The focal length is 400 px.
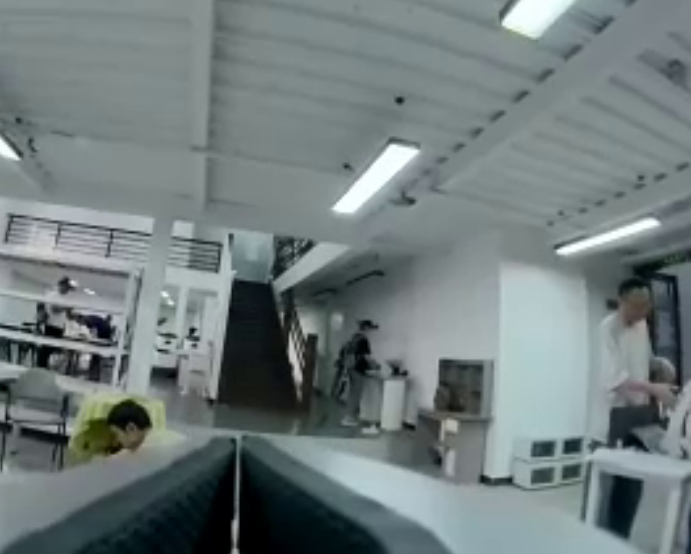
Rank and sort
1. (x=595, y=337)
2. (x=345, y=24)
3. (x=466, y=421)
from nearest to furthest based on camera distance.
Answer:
(x=345, y=24)
(x=466, y=421)
(x=595, y=337)

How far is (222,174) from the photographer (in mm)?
3607

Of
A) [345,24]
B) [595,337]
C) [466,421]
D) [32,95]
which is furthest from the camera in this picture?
[595,337]

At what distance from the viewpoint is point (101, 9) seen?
154.5 cm

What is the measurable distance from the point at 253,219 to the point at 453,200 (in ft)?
7.099

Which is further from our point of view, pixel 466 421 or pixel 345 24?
pixel 466 421

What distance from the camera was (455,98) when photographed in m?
2.477

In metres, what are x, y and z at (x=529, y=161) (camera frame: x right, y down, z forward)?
(1.546, -0.918, 3.211)

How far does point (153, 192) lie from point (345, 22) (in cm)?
314.3

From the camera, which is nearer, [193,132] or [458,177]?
[193,132]

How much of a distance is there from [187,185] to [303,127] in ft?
5.617

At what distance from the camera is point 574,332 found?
176.09 inches

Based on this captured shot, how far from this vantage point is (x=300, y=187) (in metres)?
3.906

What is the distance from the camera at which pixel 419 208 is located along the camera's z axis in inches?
164.10

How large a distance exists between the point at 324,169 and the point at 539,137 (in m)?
1.706

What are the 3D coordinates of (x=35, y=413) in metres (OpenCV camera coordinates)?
(-2.404, 1.176, 2.469)

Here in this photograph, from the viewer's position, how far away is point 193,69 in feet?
6.259

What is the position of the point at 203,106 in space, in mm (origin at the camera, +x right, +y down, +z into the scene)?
(-863, -1092, 2251)

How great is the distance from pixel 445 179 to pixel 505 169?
22.74 inches

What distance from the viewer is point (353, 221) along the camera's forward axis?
185.26 inches

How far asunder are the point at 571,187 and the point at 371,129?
6.800ft

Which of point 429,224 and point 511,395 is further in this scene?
point 429,224

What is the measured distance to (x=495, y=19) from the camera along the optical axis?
1808 millimetres
